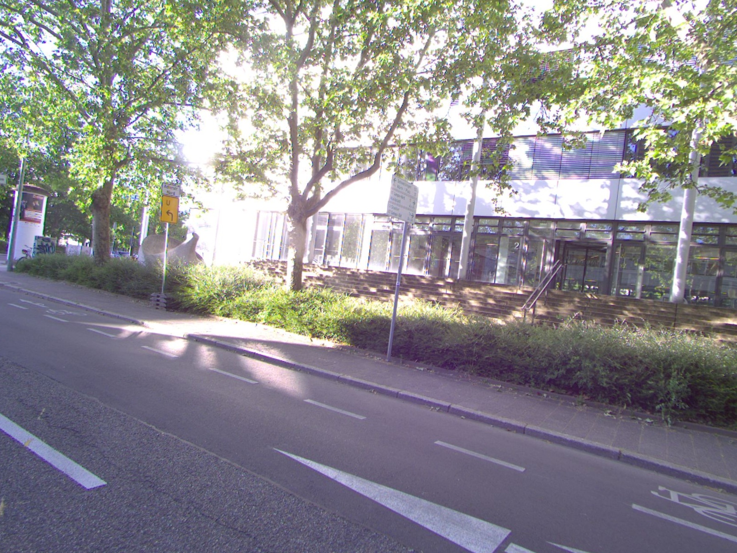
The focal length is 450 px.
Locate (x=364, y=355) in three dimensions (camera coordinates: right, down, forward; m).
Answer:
(-0.09, 1.62, 9.68)

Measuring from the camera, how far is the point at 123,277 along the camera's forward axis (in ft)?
50.3

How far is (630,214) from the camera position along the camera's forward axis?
18.4 meters

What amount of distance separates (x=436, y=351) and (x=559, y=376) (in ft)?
7.66

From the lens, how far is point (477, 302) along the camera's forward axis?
16.1 m

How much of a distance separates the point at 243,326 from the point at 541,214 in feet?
47.9

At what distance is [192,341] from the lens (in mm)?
9821

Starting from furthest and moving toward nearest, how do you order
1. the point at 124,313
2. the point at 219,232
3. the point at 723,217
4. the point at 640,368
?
the point at 219,232
the point at 723,217
the point at 124,313
the point at 640,368

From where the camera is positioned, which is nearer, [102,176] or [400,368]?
[400,368]

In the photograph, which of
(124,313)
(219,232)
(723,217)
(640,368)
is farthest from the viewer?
(219,232)

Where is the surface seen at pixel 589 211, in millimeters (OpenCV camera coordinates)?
(9575, -2702, 19250)

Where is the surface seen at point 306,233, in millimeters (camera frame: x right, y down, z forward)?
(-1679, -1115, 12460)

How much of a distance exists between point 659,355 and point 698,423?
110 cm

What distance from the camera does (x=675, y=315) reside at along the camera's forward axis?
13327 millimetres

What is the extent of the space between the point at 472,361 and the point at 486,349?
358mm

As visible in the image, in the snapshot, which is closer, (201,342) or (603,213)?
(201,342)

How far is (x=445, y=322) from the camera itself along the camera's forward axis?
34.0 ft

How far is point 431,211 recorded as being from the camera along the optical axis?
77.4 ft

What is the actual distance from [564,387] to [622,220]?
45.6 ft

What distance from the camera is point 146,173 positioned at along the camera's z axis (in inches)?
803

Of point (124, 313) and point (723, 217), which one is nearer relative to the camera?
point (124, 313)

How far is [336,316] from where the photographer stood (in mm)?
10606

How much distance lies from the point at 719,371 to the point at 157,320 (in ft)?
38.0
